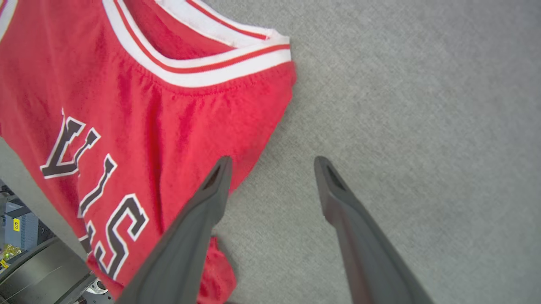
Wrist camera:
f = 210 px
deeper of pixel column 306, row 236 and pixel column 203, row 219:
pixel column 306, row 236
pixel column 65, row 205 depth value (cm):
16.2
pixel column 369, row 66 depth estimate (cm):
14.8
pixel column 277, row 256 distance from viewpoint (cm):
17.3
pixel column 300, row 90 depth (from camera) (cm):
15.1
